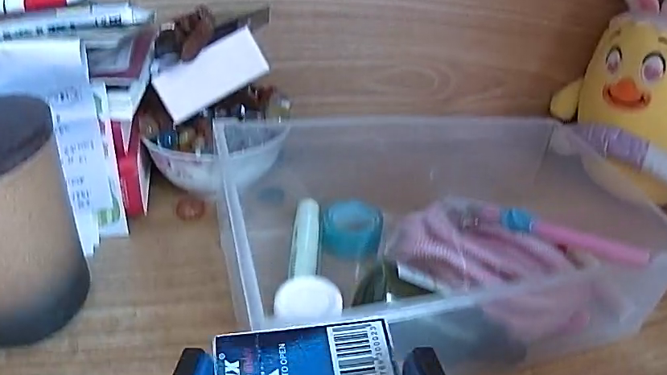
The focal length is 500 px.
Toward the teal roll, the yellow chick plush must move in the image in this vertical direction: down.
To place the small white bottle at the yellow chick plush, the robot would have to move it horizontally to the right in the image.
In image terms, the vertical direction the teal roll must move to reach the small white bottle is down.
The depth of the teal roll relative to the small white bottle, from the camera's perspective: farther.
